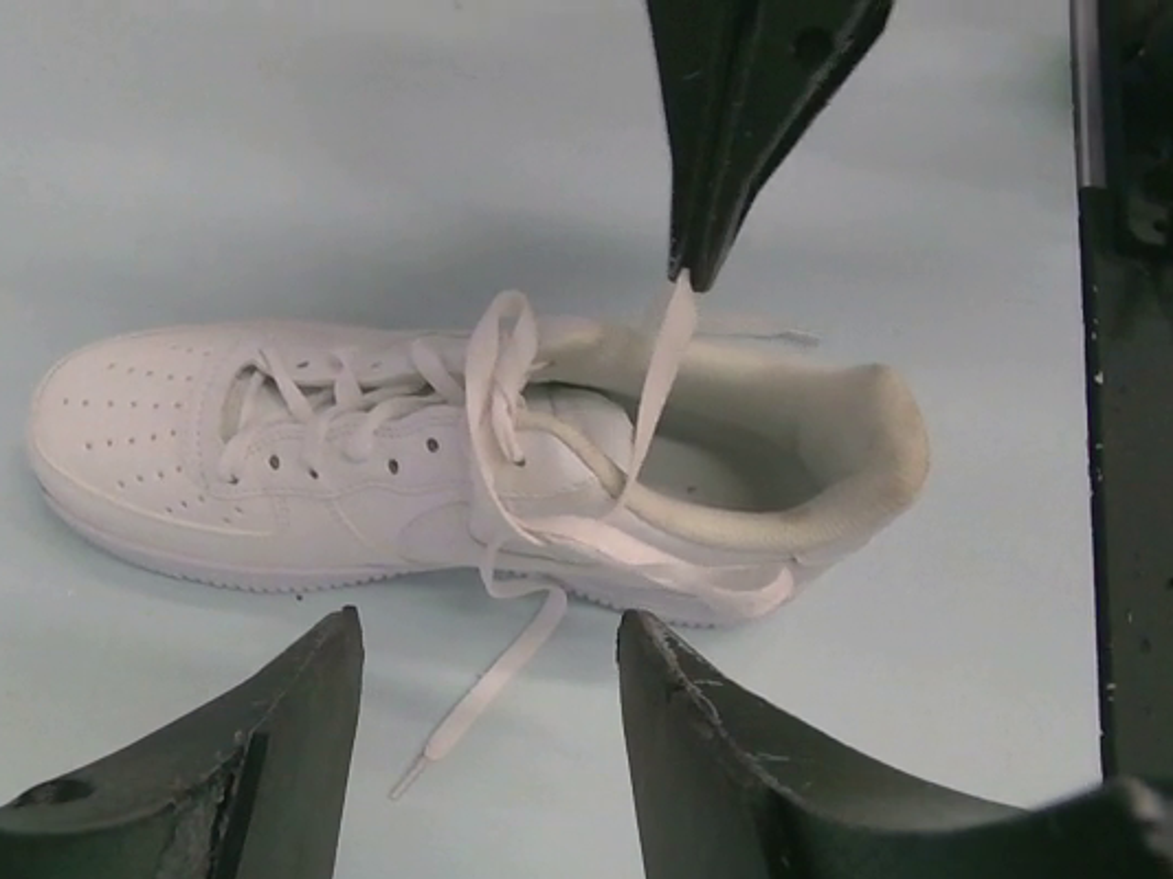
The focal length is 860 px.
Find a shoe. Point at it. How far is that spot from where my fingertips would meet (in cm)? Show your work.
Where the fingertips would meet: pixel (486, 636), depth ~ 14.9 cm
Shoe: pixel (258, 455), depth ~ 25.4 cm
Forward = object depth - fingertip depth = 25.4 - 14.9 = 10.5 cm
Right of the fingertips ~ -6.9 cm
Down from the fingertips ~ -4.1 cm
Distance = sqrt(forward**2 + right**2 + down**2) = sqrt(10.5**2 + (-6.9)**2 + (-4.1)**2) = 13.2 cm
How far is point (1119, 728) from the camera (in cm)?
32.7
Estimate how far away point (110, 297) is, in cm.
34.4
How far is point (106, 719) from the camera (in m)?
0.301
